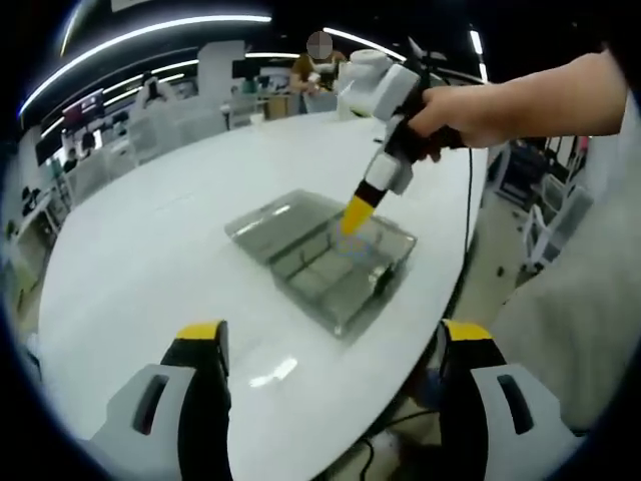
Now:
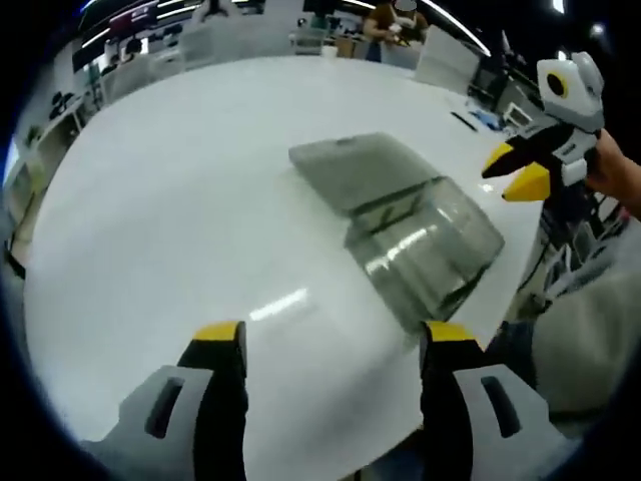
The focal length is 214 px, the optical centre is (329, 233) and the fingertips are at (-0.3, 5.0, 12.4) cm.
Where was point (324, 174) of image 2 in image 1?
[252, 239]
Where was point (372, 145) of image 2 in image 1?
[288, 203]
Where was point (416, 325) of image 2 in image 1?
[340, 331]
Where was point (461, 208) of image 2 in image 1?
[371, 228]
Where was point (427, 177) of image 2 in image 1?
[327, 217]
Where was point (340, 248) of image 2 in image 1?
[273, 292]
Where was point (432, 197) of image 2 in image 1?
[340, 230]
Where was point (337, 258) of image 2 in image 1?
[271, 301]
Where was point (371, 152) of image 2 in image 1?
[288, 209]
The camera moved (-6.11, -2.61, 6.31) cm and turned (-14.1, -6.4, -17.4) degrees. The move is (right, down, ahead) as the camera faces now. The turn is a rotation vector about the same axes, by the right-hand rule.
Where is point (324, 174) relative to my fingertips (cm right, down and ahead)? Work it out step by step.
In image 1: (252, 239)
Lens distortion: too large to triangulate
Depth by eye ≈ 23.3 cm
Right of the camera = (x - centre x) × depth / focal length = (324 - 329) × 23.3 / 214 = -0.5 cm
Down from the camera = (y - centre y) × depth / focal length = (174 - 233) × 23.3 / 214 = -6.4 cm
Offset = (right, down, depth) - fingertips = (-0.5, -6.4, 23.3) - (-0.3, 5.0, 12.4) = (-0.2, -11.4, 10.9) cm
Would the fingertips close on that exact spot? no
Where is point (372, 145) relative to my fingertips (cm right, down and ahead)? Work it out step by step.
In image 1: (288, 203)
Lens distortion: too large to triangulate
Depth by eye ≈ 29.2 cm
Right of the camera ≈ 6.3 cm
Down from the camera ≈ -12.9 cm
Offset = (right, down, depth) - fingertips = (6.3, -12.9, 29.2) - (-0.3, 5.0, 12.4) = (6.6, -17.9, 16.8) cm
Would the fingertips close on that exact spot? no
